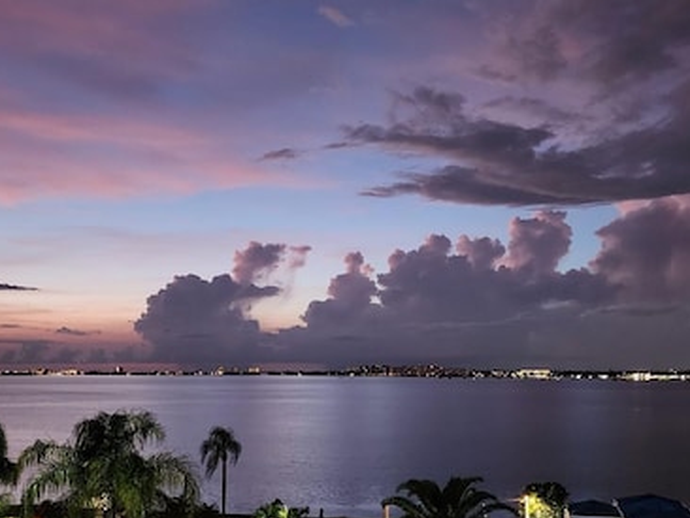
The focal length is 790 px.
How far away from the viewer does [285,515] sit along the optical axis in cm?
3117

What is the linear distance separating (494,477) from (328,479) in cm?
1611

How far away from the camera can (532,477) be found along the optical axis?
243 ft

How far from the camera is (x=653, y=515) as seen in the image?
2757 centimetres

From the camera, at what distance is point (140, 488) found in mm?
18327

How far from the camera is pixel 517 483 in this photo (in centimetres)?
7107

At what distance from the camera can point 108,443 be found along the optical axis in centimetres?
1876

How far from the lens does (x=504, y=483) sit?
234 feet

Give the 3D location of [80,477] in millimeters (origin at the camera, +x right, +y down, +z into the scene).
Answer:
(-6174, 5142, 18540)

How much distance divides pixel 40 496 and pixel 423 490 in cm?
919

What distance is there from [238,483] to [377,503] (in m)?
16.4

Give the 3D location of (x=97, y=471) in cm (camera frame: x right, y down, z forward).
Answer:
(-566, 490, 1813)

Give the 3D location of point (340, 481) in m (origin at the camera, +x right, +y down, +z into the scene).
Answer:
(-0.43, 21.34, 74.09)

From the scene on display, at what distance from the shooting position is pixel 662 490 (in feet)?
219

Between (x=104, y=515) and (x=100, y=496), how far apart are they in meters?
1.22

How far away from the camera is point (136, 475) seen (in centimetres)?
1836
